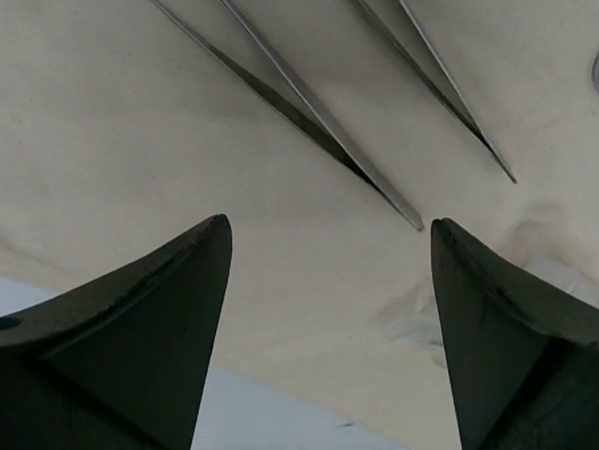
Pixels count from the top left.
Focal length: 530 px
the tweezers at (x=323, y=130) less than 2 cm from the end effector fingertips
No

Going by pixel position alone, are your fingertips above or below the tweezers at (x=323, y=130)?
In the camera image, the fingertips are below the tweezers at (x=323, y=130).

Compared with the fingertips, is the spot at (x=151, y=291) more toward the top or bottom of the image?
The spot at (x=151, y=291) is nearer the bottom of the image than the fingertips.

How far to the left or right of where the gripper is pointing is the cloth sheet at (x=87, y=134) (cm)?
For the cloth sheet at (x=87, y=134): 8.3 cm left.

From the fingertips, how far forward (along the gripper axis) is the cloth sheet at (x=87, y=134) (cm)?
3.5 cm along the approach axis.

